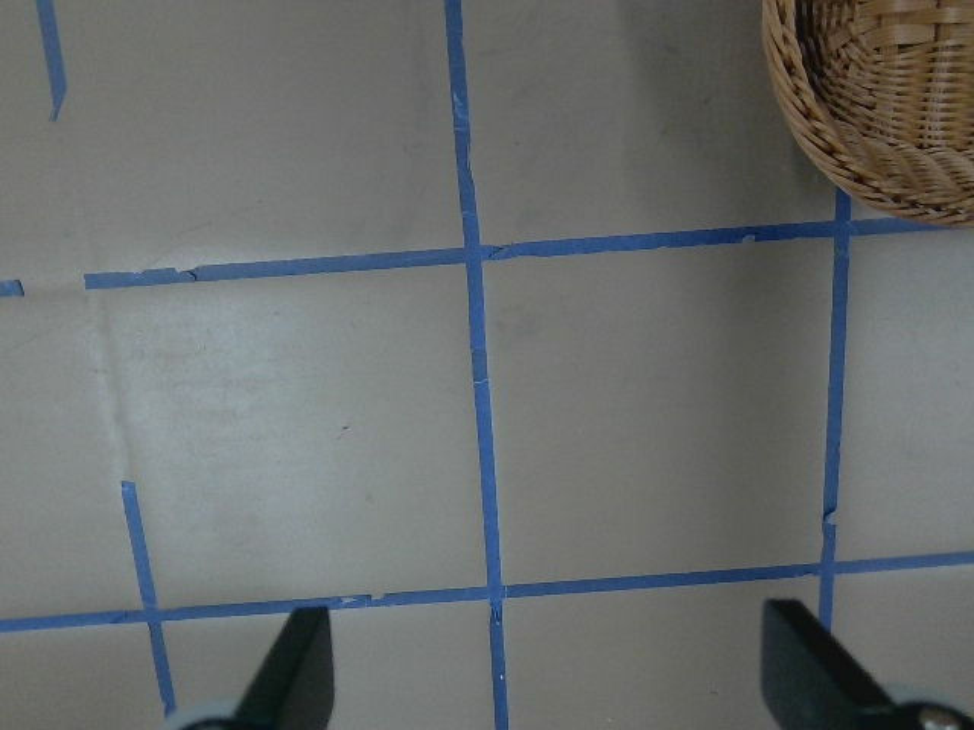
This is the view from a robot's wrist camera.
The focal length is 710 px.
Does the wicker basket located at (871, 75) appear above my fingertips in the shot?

Yes.

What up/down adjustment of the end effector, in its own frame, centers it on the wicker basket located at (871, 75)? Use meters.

Up 0.200 m.

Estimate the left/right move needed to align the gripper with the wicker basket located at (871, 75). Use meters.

Right 0.214 m.

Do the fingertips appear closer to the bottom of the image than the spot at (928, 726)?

No.

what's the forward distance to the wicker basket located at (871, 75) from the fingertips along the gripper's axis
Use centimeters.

Approx. 28.4 cm.

